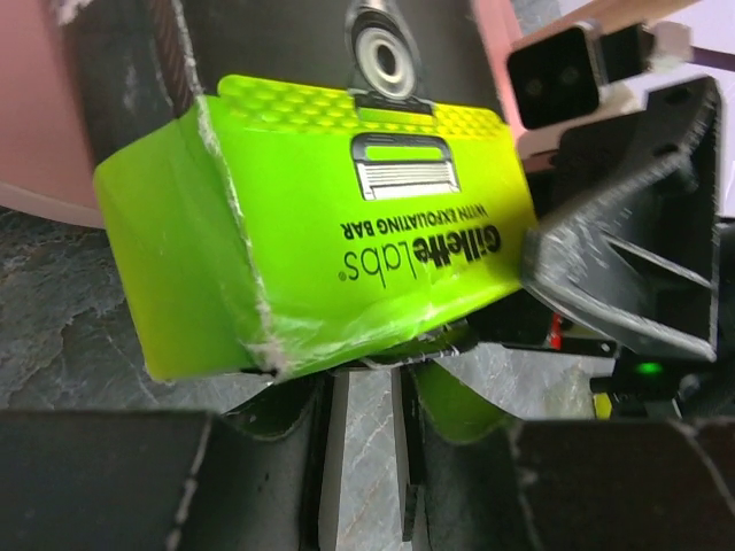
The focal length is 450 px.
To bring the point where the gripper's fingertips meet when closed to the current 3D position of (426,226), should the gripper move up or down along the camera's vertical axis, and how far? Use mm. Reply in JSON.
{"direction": "up", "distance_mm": 30}

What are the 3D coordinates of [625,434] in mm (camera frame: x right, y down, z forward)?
(19, 12, 33)

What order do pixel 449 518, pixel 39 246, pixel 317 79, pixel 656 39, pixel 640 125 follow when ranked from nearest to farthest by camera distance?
pixel 449 518
pixel 317 79
pixel 39 246
pixel 640 125
pixel 656 39

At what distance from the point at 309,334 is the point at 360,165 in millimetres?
35

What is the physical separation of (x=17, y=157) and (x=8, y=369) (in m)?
0.055

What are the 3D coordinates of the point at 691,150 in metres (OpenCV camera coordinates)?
(0.112, -0.044, 0.156)

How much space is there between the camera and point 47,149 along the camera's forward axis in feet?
0.342

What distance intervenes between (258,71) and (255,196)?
0.92 inches

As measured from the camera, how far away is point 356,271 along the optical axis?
83 millimetres

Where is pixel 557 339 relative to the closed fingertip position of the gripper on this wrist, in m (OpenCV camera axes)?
(0.076, 0.006, 0.031)

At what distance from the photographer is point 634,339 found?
0.432 feet

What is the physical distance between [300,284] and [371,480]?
15.9 cm

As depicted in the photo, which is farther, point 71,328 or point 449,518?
point 71,328

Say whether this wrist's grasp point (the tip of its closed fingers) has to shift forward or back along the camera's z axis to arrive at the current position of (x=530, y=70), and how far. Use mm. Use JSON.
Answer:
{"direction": "forward", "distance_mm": 77}

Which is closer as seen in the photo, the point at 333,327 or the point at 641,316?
the point at 333,327

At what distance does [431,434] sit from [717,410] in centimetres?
23.4

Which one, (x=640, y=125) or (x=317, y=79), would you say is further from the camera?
(x=640, y=125)

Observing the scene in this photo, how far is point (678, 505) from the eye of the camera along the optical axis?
0.030m

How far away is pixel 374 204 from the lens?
0.089 meters

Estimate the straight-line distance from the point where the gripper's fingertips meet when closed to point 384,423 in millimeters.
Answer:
84

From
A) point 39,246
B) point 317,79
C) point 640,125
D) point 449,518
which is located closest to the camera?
point 449,518

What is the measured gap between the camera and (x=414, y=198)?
97 mm

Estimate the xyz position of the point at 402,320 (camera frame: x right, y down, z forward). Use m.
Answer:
(0.006, 0.009, 0.088)

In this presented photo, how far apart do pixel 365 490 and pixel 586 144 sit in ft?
0.592

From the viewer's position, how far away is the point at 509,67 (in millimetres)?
230

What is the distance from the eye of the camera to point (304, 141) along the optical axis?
8.1 cm

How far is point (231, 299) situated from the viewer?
7.2 centimetres
